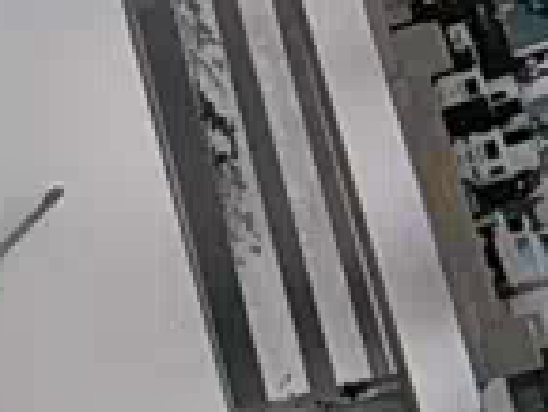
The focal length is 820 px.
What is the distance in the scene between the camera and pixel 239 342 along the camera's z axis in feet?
8.359

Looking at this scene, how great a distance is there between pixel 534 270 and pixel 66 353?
9.585m

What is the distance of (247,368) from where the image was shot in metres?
2.533

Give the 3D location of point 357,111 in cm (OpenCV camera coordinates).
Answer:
(14.4, -16.3, 140.6)

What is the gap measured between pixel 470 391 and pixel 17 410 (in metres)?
1.350

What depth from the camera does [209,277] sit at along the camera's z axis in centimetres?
247.8

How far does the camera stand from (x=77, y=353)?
46.4 cm

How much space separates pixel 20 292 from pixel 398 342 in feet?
2.824

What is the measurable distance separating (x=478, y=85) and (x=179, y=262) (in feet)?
30.251

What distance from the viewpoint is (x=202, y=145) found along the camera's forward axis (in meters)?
2.726

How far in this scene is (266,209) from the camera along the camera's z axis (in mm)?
3107

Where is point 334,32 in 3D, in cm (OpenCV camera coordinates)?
(10.6, -30.4, 142.3)

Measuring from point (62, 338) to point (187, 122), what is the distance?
2243mm

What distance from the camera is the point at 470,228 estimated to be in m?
8.106

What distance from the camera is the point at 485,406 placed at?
670.4cm

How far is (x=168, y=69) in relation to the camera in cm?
264.0

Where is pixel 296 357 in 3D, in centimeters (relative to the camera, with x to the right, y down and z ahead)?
(8.3, 53.4, 292.7)

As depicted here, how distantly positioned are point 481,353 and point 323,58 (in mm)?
5738
